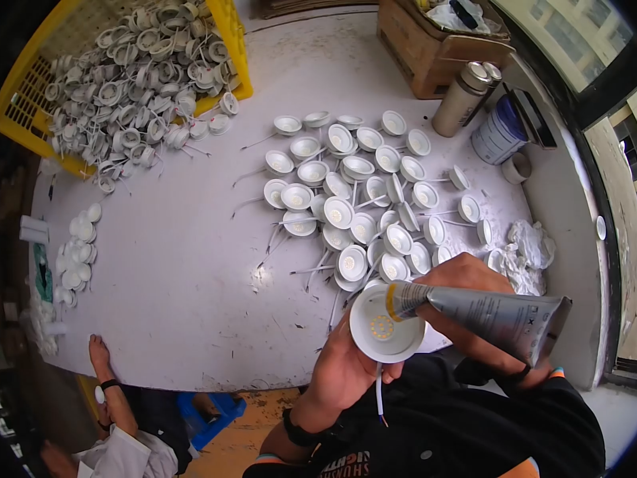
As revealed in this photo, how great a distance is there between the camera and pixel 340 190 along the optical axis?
1.817 ft

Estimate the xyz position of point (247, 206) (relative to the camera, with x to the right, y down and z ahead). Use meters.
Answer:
(-0.175, -0.080, 0.583)

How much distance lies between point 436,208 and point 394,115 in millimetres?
267

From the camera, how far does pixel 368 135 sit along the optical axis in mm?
560

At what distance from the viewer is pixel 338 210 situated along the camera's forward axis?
518 mm

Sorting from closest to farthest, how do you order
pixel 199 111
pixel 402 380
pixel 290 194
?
pixel 402 380, pixel 290 194, pixel 199 111

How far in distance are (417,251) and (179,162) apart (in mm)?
689

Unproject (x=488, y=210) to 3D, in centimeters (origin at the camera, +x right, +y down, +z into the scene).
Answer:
(46.2, -7.6, 54.6)

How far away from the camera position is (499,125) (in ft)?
1.419

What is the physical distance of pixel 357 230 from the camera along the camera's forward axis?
0.538 metres

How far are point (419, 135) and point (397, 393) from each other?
57.8 cm

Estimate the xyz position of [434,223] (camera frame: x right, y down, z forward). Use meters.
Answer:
(0.271, -0.035, 0.526)

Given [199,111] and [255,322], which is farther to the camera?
[199,111]

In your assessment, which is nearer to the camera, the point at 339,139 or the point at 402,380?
the point at 402,380

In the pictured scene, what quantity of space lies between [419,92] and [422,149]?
7.44 inches

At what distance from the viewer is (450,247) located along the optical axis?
21.09 inches

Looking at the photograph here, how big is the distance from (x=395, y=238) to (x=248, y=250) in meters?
0.337

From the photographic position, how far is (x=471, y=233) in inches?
21.43

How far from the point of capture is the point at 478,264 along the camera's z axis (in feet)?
0.526

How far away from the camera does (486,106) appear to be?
0.578 m

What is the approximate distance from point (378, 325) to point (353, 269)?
0.286 meters

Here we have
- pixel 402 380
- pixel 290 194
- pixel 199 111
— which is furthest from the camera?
pixel 199 111

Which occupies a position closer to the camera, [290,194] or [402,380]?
[402,380]
